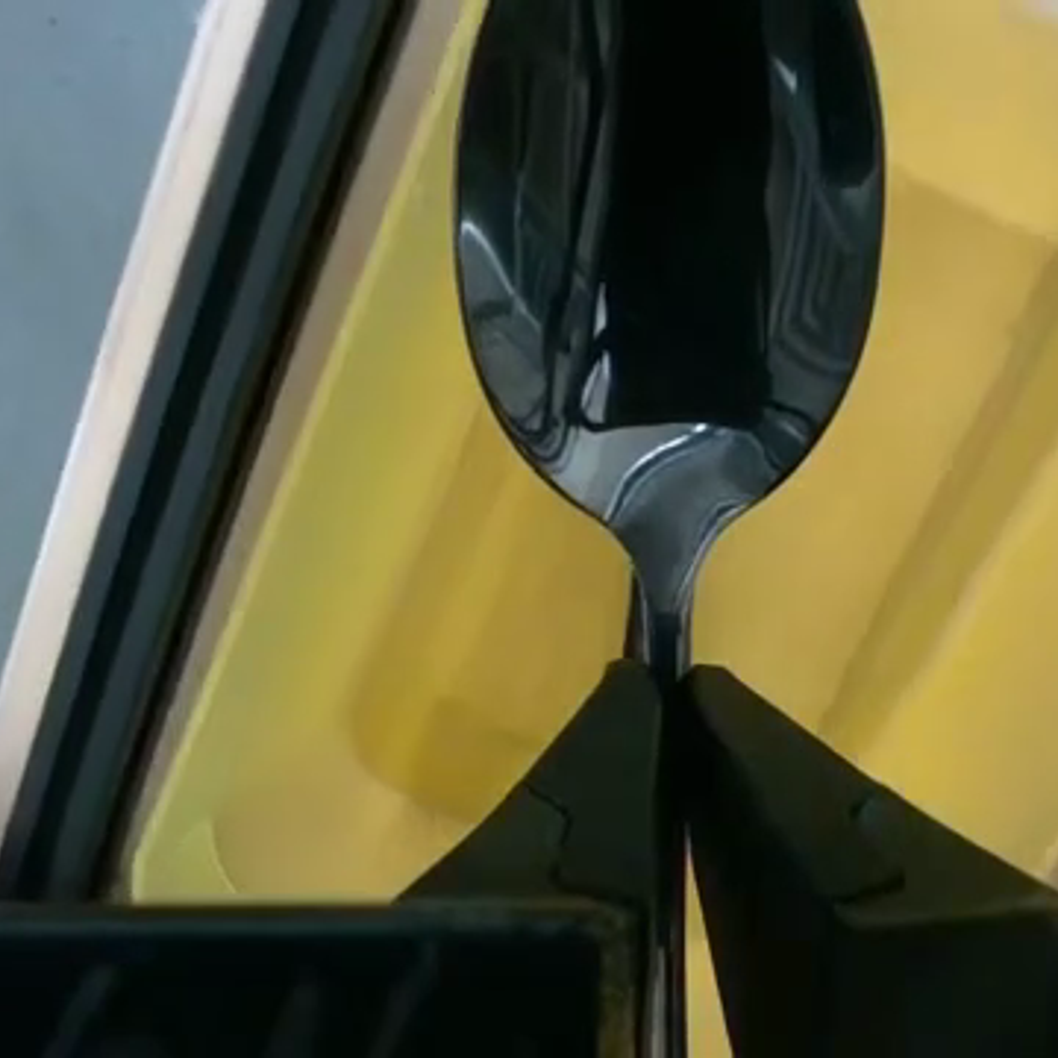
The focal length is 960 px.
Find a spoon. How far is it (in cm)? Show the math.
Pixel: (671, 121)
Opposite edges: (468, 343), (862, 343)
Apparent size = 862 - 468 = 394 px
Physical size ≈ 4.2 cm
Depth = focal length · physical size / apparent size = 960 · 4.2 / 394 = 10.2 cm
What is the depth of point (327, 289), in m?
0.20
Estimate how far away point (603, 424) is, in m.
0.10
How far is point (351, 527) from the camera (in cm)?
20.1
